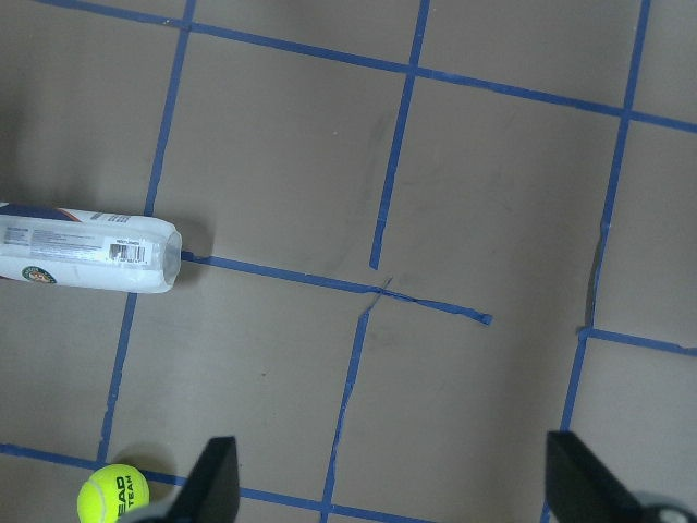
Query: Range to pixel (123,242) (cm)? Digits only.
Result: 46.2
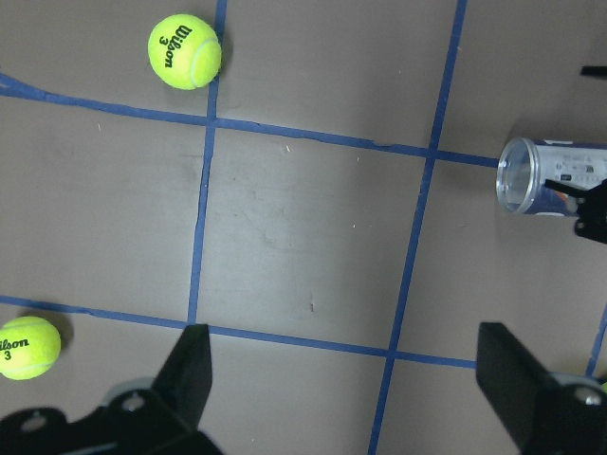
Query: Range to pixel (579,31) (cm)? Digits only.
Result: 45.2
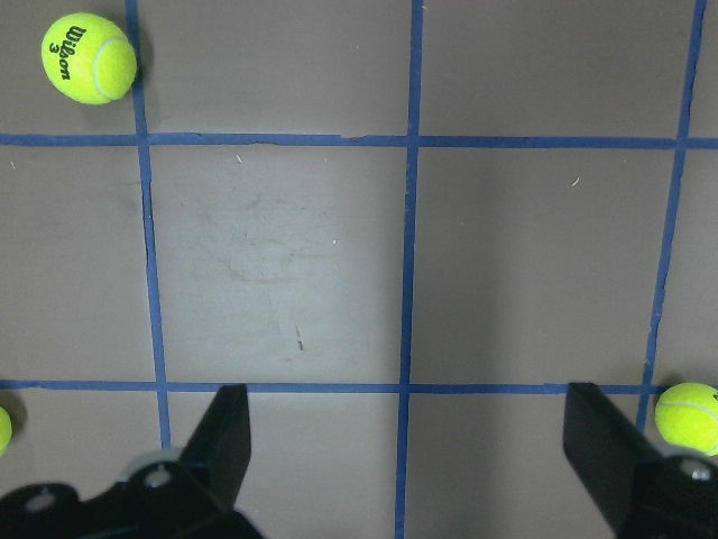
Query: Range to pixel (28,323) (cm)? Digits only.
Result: 50.0
